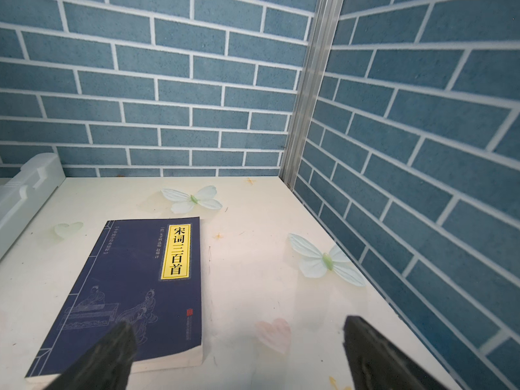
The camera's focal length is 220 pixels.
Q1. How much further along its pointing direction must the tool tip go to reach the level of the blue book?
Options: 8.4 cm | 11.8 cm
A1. 11.8 cm

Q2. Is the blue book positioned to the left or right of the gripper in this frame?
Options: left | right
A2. left

